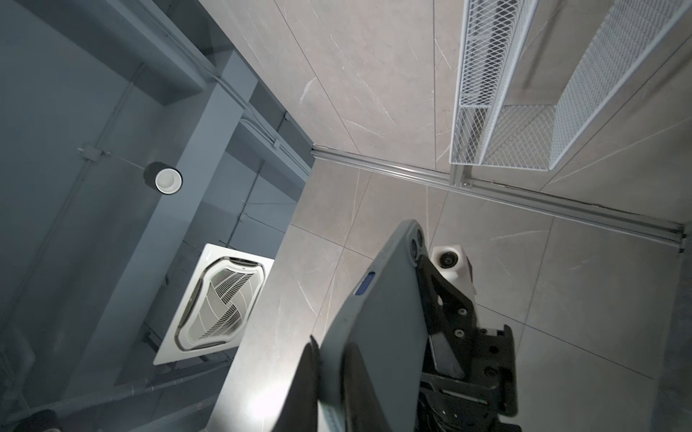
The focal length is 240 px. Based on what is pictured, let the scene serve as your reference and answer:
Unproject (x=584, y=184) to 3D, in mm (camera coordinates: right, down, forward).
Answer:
(545, -64, 520)

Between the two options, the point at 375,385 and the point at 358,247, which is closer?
the point at 375,385

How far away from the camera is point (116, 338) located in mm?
1793

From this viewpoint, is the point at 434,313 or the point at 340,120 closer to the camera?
the point at 434,313

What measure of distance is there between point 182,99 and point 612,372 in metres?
2.748

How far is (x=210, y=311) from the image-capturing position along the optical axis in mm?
2146

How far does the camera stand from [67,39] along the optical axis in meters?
1.629

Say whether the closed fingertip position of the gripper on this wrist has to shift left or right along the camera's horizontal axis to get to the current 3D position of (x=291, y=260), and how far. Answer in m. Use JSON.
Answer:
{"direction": "left", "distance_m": 0.145}

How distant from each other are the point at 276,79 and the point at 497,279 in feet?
2.463

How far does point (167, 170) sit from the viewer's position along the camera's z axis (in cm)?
149.4

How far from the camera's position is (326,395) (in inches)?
3.08

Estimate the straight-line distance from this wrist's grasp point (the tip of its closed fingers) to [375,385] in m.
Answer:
0.027

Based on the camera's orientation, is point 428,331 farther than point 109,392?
No

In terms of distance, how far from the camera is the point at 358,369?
7.6cm

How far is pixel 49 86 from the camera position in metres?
1.617

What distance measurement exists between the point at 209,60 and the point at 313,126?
1.947 m

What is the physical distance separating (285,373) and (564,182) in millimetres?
895

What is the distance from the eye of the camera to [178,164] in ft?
6.121

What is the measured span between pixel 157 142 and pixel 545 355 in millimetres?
2625

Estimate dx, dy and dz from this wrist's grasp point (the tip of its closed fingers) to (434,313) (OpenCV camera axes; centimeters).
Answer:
(7.5, 1.5, 7.9)

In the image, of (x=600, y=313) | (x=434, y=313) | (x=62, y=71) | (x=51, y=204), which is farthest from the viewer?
(x=51, y=204)

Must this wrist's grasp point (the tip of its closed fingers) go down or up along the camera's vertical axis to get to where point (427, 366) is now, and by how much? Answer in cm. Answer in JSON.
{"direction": "down", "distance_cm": 5.6}

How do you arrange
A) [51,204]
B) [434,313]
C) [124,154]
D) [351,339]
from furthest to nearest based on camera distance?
[124,154] > [51,204] > [434,313] > [351,339]

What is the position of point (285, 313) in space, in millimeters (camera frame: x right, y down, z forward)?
(-155, 312, 836)

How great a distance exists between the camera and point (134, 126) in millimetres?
2048

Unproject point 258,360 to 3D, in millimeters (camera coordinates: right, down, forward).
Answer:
(-245, 461, 828)

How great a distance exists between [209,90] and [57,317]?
2.030 meters
